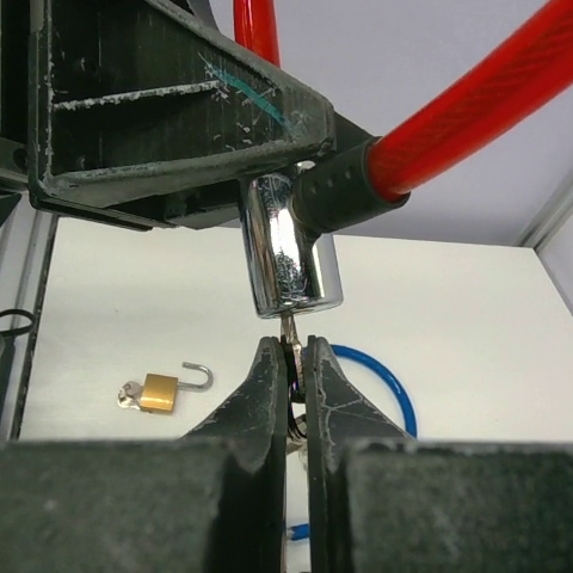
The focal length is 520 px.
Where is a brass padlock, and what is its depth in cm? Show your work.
Pixel: (148, 396)
Edge pixels: (119, 405), (213, 376)
Apparent span = sqrt((213 - 119)^2 + (405 - 376)^2) = 98 px
Actual span: about 9.5 cm
Distance from the camera = focal length * actual span / apparent span = 520 * 9.5 / 98 = 50.4 cm
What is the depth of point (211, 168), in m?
0.135
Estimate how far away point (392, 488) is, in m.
0.033
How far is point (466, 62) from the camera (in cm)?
59.4
